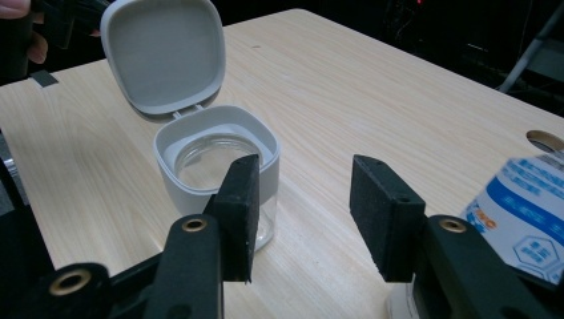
Prompt: Is the gap between the camera and point (544, 113) smaller than 20 cm?
Response: no

Prompt: What is the direct line distance between point (486, 73) and point (523, 21)?
Response: 38.9 cm

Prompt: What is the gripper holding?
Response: Nothing

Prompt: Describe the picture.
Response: A black two-fingered gripper reaches over a light wood-grain table with a clear container with a grey flip-top on the left and a blue and white labelled item on the right.

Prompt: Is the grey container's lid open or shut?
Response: Open

Prompt: Which one's nearer, the packet seen at (532, 205) or point (198, 16)?
Response: the packet seen at (532, 205)

